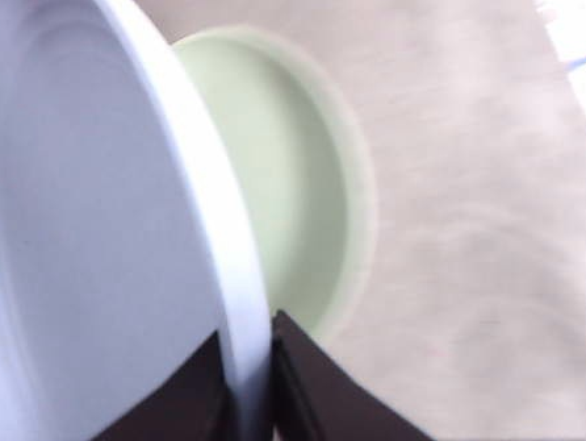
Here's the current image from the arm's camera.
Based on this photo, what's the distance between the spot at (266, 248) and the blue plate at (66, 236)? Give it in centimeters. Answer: About 16.1 cm apart.
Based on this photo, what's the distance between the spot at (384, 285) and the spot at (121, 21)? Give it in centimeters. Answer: About 45.8 cm apart.
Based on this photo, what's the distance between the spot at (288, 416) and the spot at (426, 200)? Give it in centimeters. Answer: About 52.2 cm apart.
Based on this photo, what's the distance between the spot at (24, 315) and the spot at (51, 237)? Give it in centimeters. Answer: About 4.5 cm apart.
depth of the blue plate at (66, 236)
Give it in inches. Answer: Roughly 7.9 in from the viewpoint.
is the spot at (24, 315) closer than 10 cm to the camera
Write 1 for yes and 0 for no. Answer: 0
